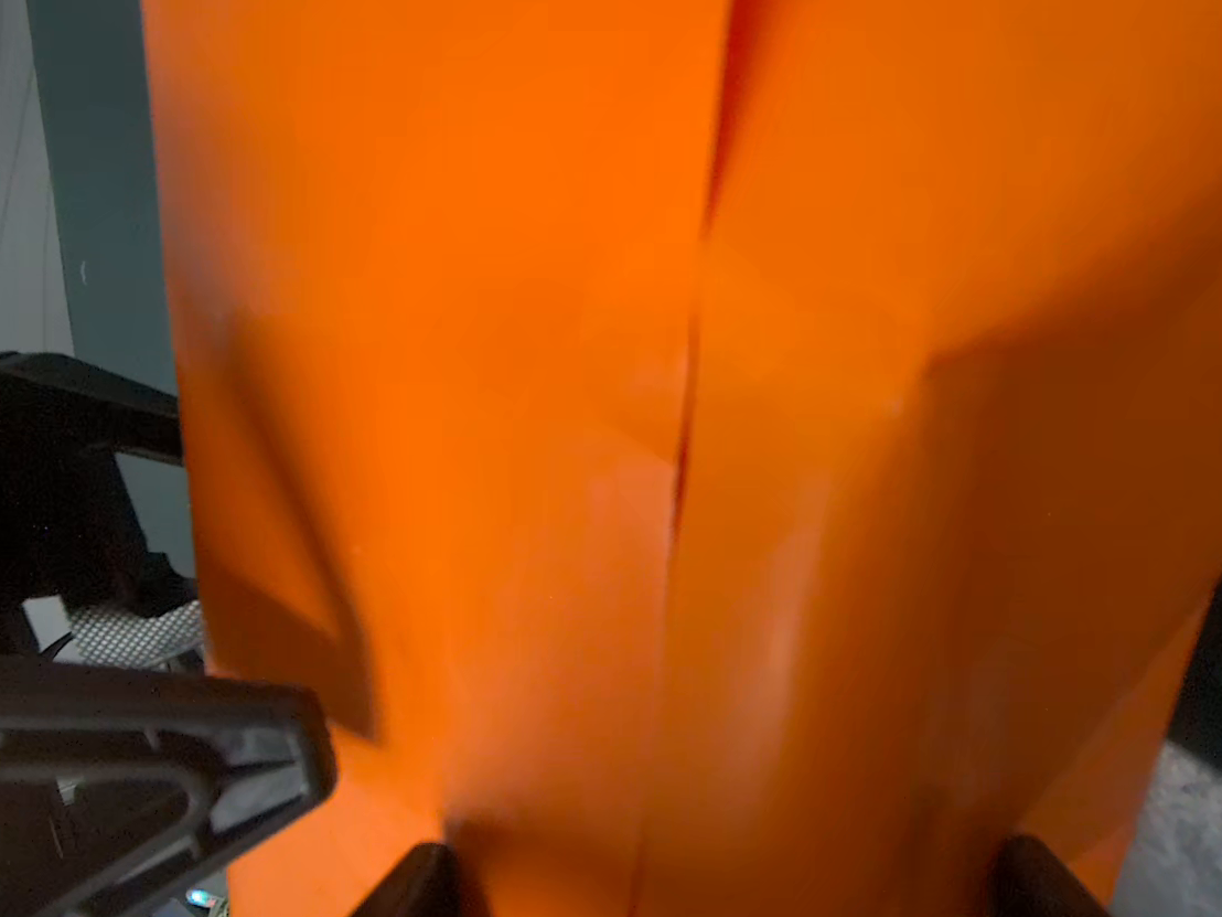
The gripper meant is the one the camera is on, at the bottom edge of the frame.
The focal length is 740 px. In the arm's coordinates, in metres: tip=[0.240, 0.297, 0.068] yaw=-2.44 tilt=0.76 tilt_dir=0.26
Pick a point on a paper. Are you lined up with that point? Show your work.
Paper: pixel (547, 278)
Going straight down, the gripper lands at: (706, 879)
Gap right in the picture ≈ 0.005 m (as if seen from straight overhead; perspective puts the point's pixel left of the landing spot)
Gap up in the picture ≈ 0.069 m
Picture right, in the arm's axes = (cos(yaw), sin(yaw)) = (cos(-2.44), sin(-2.44)) = (-0.764, -0.645)
Picture up, in the arm's axes = (-sin(yaw), cos(yaw)) = (0.645, -0.764)
Move = gap right × picture right + gap up × picture up = 0.005 × (-0.764, -0.645) + 0.069 × (0.645, -0.764) = (0.041, -0.056) m
Target = tip + move = (0.240, 0.297) + (0.041, -0.056) = (0.281, 0.241) m
Distance to move = √(0.041² + (-0.056)²) = 0.069 m
Lined up (within 0.02 m)? 0.069 ≥ 0.02, so no
